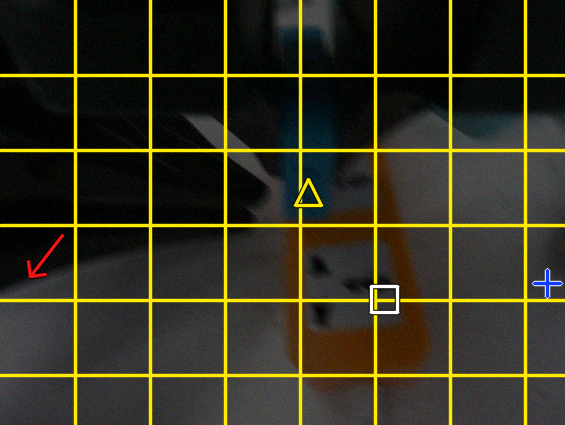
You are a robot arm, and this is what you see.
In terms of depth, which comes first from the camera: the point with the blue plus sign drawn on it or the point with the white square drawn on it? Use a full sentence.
Between the point with the blue plus sign drawn on it and the point with the white square drawn on it, the one more in the foreground is the point with the white square drawn on it.

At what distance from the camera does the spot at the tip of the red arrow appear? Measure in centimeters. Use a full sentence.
The range from the camera to the spot at the tip of the red arrow is 11.5 centimeters.

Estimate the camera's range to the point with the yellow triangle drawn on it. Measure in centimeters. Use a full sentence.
The estimated depth of the point with the yellow triangle drawn on it from the camera is 11.7 centimeters.

